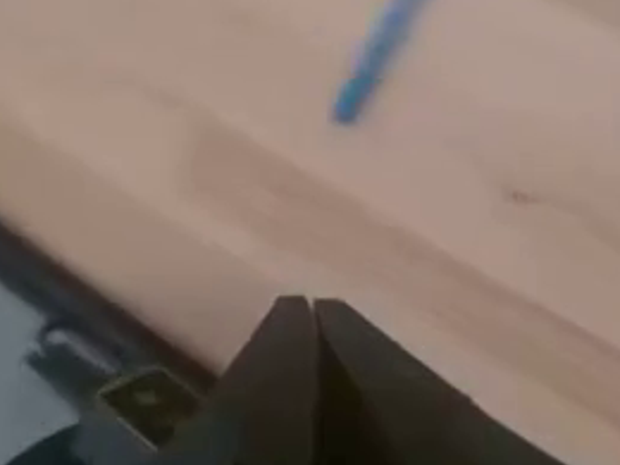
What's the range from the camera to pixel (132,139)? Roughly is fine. That's 337 mm.
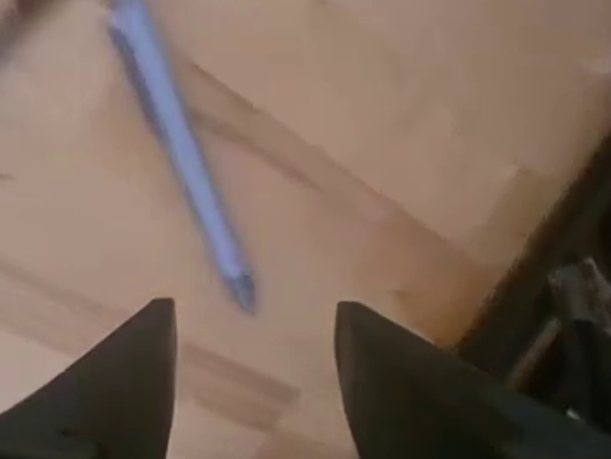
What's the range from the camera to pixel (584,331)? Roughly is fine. That's 282 mm.
